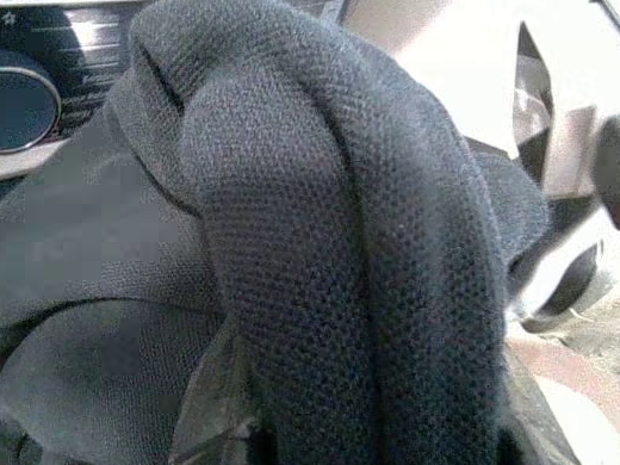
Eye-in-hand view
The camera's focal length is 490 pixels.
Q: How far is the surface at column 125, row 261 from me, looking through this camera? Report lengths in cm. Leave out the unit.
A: 10.6
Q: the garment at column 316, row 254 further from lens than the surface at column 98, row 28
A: no
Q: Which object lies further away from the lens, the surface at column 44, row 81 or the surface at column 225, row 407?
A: surface at column 44, row 81
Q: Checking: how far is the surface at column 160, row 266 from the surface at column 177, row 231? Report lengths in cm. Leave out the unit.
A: 0.9
